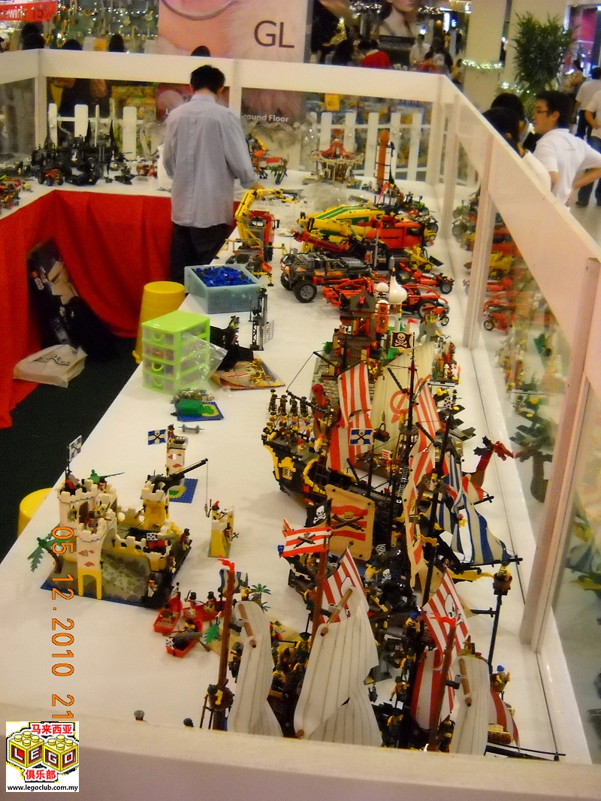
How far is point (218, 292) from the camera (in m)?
3.891
